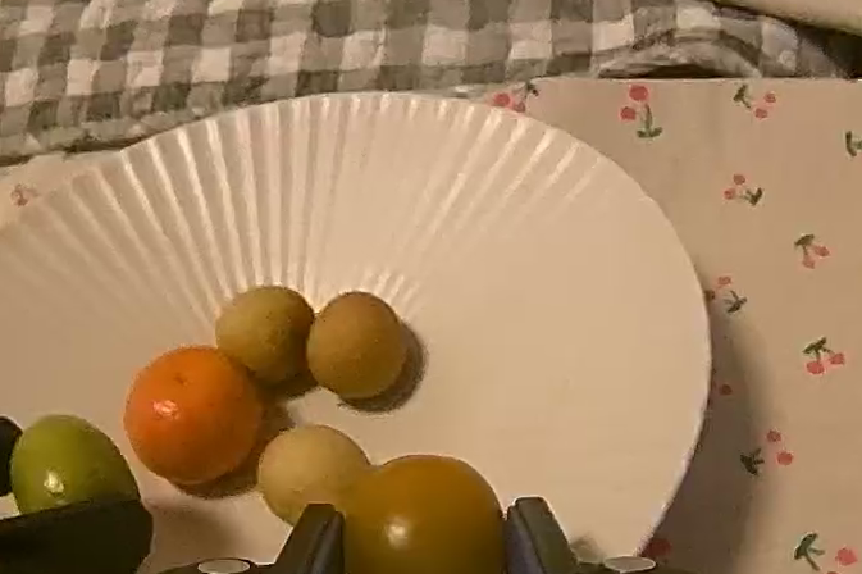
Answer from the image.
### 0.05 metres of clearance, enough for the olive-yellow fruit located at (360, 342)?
Yes.

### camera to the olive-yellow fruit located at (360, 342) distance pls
23.9 centimetres.

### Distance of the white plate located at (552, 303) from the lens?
23.7 centimetres.

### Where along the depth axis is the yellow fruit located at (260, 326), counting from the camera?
24.8 centimetres.

